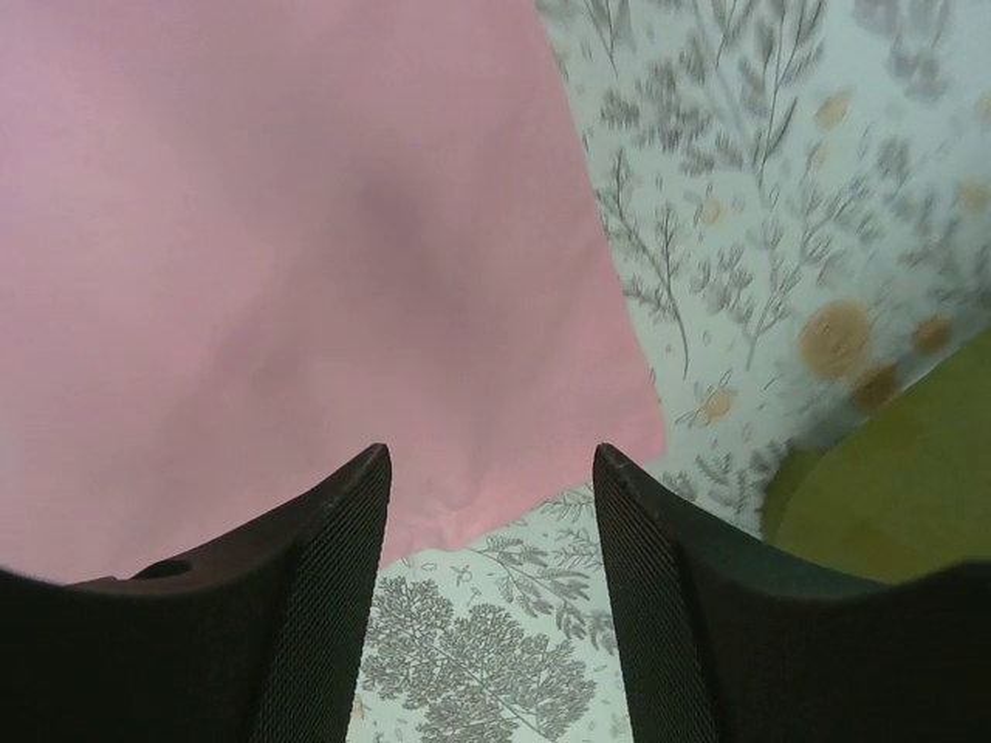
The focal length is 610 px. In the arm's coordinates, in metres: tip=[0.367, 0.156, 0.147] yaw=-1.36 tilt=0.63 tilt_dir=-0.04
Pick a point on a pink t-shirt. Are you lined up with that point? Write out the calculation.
Pink t-shirt: pixel (279, 262)
Where the gripper would land if lowered vertically: (443, 347)
Offset right in the picture ≈ -0.067 m
Offset up in the picture ≈ 0.039 m
Picture right, in the arm's axes = (cos(yaw), sin(yaw)) = (cos(-1.36), sin(-1.36)) = (0.209, -0.978)
Picture up, in the arm's axes = (-sin(yaw), cos(yaw)) = (0.978, 0.209)
Move = offset right × picture right + offset up × picture up = -0.067 × (0.209, -0.978) + 0.039 × (0.978, 0.209) = (0.024, 0.074) m
Target = tip + move = (0.367, 0.156) + (0.024, 0.074) = (0.391, 0.230) m
Distance to move = √(0.024² + 0.074²) = 0.078 m
Lined up (within 0.02 m)? 0.078 ≥ 0.02, so no
